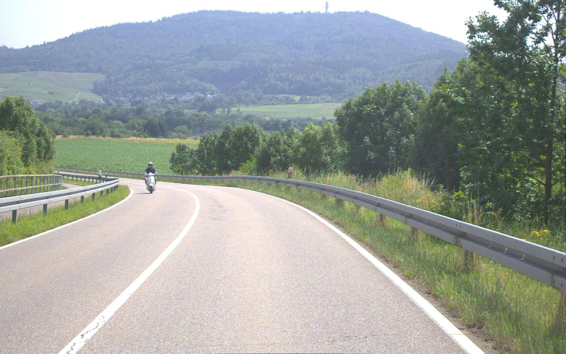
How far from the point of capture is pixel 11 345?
817cm

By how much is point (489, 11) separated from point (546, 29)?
1.38 meters

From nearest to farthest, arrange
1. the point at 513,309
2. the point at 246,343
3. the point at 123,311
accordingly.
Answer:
the point at 246,343 < the point at 513,309 < the point at 123,311

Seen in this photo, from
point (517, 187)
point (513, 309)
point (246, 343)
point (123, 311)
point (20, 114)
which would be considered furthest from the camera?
point (20, 114)

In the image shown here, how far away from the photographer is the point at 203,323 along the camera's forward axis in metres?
9.26

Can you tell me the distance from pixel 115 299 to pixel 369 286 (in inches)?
115

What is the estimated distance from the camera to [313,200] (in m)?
32.7

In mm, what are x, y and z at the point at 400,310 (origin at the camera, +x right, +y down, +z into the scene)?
(1177, 1339, 9944)

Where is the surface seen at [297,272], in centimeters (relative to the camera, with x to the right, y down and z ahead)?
(21, 130, 1335)

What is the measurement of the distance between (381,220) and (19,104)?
46.7 meters

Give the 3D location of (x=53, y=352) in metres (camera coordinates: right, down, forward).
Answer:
(-1.76, 1.38, 7.83)

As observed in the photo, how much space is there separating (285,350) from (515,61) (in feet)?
42.9

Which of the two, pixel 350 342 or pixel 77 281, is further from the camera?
pixel 77 281

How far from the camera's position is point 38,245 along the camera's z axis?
18.2 meters

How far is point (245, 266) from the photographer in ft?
46.9

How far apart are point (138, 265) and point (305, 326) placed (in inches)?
231

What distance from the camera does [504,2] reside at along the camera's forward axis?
20.5m

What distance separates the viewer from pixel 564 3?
19.4 m

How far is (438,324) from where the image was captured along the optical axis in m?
9.05

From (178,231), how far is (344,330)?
13303mm

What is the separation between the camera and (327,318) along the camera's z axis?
372 inches

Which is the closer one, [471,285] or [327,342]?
[327,342]
